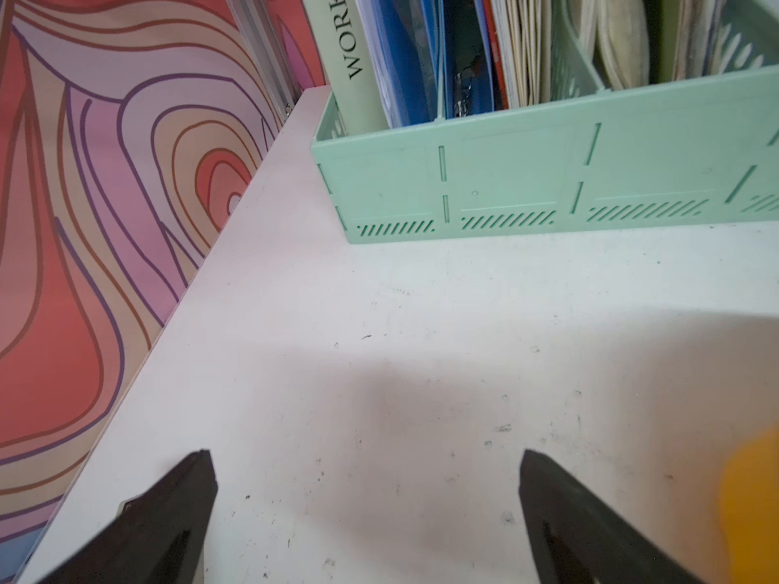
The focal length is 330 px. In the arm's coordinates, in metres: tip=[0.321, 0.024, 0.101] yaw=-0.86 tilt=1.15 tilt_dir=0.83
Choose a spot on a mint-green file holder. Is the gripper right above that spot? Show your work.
Mint-green file holder: pixel (710, 149)
Going straight down, the gripper lands at: (408, 510)
Gap right in the picture ≈ 0.177 m
Gap up in the picture ≈ 0.137 m
Picture right, in the arm's axes = (cos(yaw), sin(yaw)) = (cos(-0.86), sin(-0.86)) = (0.652, -0.758)
Picture up, in the arm's axes = (-sin(yaw), cos(yaw)) = (0.758, 0.652)
Move = gap right × picture right + gap up × picture up = 0.177 × (0.652, -0.758) + 0.137 × (0.758, 0.652) = (0.219, -0.045) m
Goal = tip + move = (0.321, 0.024) + (0.219, -0.045) = (0.540, -0.021) m
Length of the move = √(0.219² + (-0.045)²) = 0.224 m
Lined up (within 0.02 m)? 0.224 ≥ 0.02, so no
